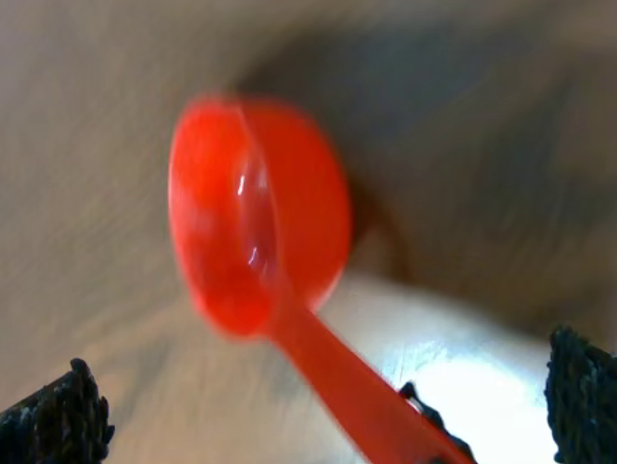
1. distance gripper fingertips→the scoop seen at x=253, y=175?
~2.7 inches
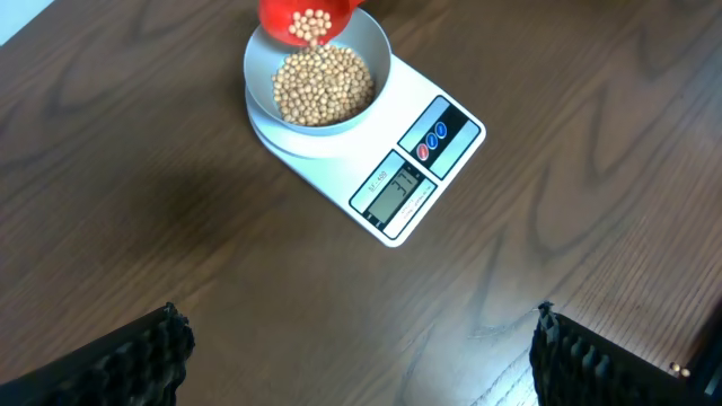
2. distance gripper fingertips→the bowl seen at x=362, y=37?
~11.5 inches
